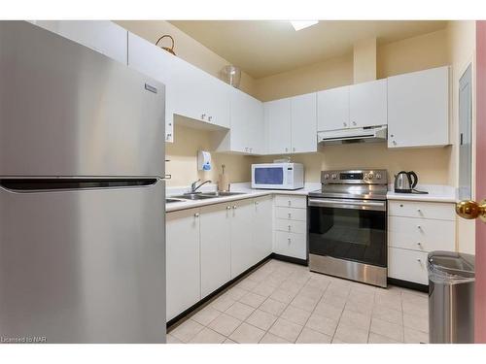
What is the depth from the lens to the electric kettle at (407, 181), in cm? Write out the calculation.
Opposite edges: (393, 182), (418, 181)
Physical size across the line of sight: about 25.5 cm
Size in pixels = sqrt((418 - 393)^2 + (182 - 181)^2) = 25 px
Focal length: about 220 px
Distance = focal length * physical size / size in pixels = 220 * 25.5 / 25 = 224.4 cm
